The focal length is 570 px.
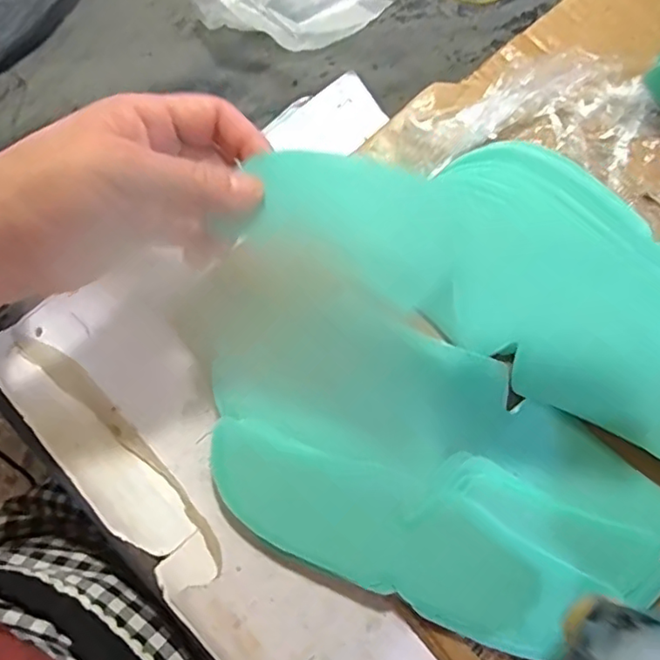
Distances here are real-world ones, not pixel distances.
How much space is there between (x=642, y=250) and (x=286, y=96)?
24.6 centimetres

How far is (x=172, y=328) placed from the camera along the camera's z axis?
1.151ft

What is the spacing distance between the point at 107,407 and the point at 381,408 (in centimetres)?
16.5

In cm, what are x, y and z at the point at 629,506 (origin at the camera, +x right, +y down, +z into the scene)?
(16.8, 10.0, 31.6)

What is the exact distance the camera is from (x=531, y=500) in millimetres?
318

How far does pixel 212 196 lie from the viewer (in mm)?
263

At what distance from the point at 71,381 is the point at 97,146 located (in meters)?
0.164

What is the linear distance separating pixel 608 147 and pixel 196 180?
27.3 cm

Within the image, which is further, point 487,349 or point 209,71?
point 209,71

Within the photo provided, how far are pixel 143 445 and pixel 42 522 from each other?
155 millimetres

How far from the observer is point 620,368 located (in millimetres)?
322

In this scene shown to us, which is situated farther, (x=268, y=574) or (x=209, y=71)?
(x=209, y=71)

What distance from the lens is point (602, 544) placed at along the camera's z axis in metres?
0.310

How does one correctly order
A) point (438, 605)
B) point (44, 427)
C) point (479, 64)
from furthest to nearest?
point (479, 64)
point (44, 427)
point (438, 605)

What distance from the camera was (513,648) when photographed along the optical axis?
30.0 cm

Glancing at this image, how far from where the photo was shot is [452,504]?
31.4 cm

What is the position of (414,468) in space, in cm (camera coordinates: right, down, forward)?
(4.8, 7.9, 32.0)

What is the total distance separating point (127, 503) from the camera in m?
0.332

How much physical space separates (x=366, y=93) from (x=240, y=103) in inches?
3.38

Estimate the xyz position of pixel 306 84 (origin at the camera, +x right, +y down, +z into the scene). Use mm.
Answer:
(-16, -166, 396)

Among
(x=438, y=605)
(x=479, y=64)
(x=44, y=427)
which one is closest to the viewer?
(x=438, y=605)

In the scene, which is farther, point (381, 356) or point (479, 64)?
point (479, 64)

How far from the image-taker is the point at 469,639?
1.002ft
